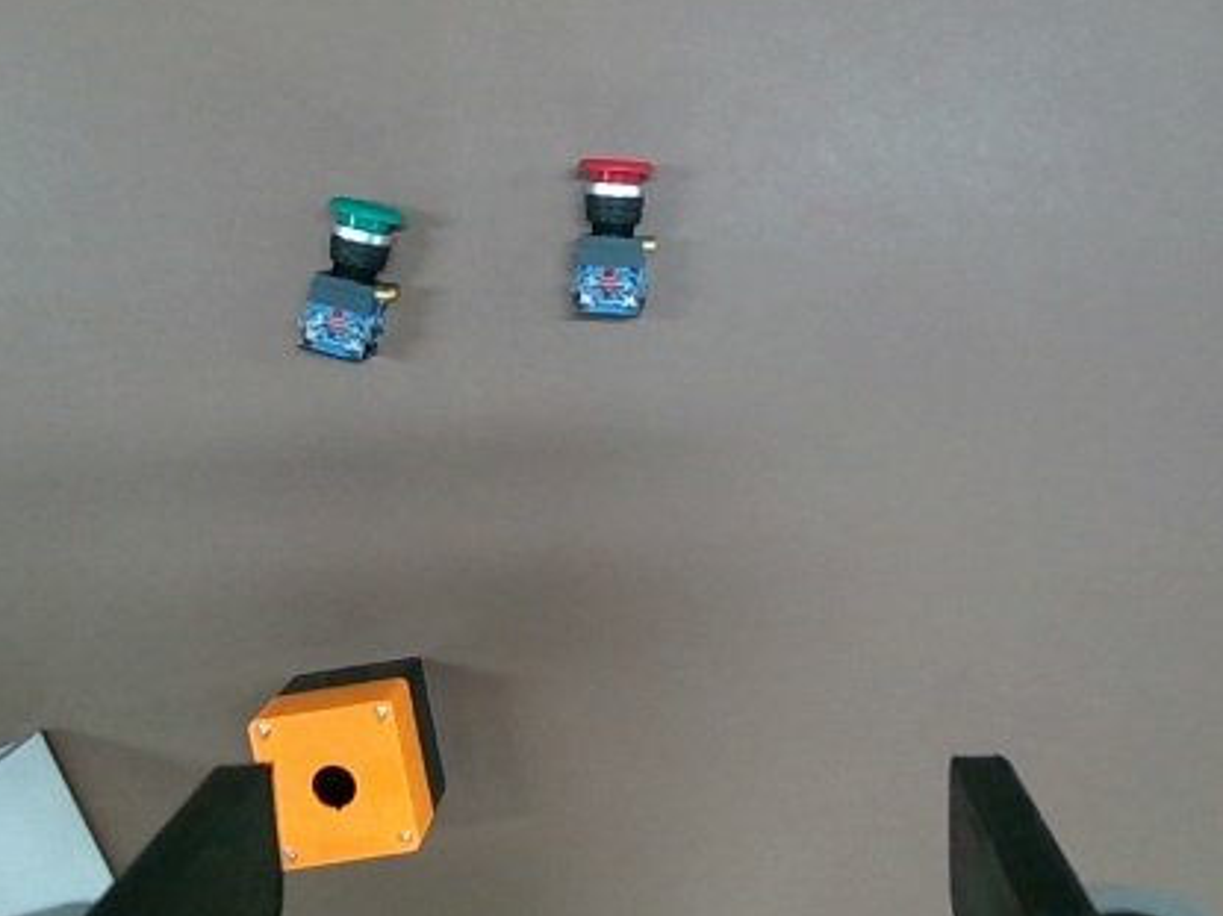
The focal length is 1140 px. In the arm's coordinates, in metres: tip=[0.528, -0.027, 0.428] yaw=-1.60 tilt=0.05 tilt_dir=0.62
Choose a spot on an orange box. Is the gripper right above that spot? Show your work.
Orange box: pixel (346, 740)
Spot straight below the gripper: (687, 413)
Gap right in the picture ≈ -0.168 m
Gap up in the picture ≈ -0.154 m
Picture right, in the arm's axes = (cos(yaw), sin(yaw)) = (cos(-1.60), sin(-1.60)) = (-0.029, -1.000)
Picture up, in the arm's axes = (-sin(yaw), cos(yaw)) = (1.000, -0.029)
Move = gap right * picture right + gap up * picture up = -0.168 * (-0.029, -1.000) + (-0.154) * (1.000, -0.029) = (-0.149, 0.172) m
New position = tip + move = (0.528, -0.027) + (-0.149, 0.172) = (0.379, 0.145) m
Length of the move = sqrt((-0.149)^2 + 0.172^2) = 0.228 m
Lined up (within 0.02 m)? 0.228 >= 0.02, so no
